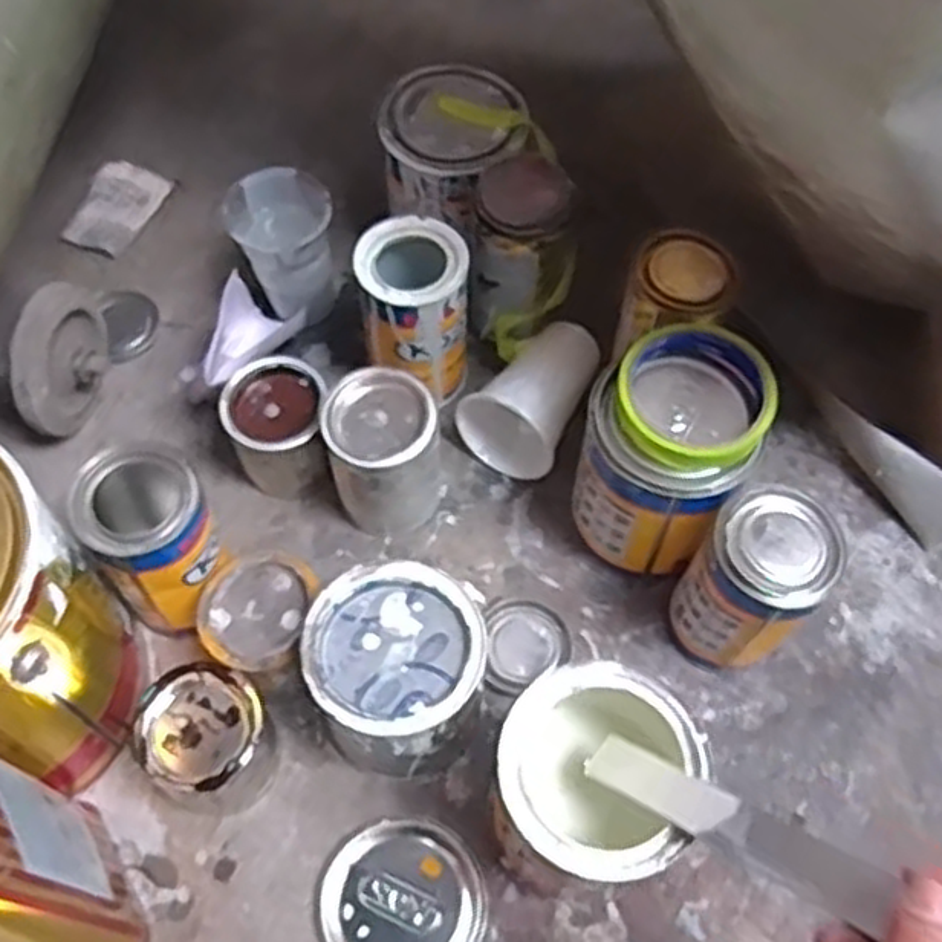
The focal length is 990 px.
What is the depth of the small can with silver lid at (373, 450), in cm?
66.8
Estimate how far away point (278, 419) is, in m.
0.66
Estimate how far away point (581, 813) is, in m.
0.50
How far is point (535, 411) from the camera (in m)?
0.68
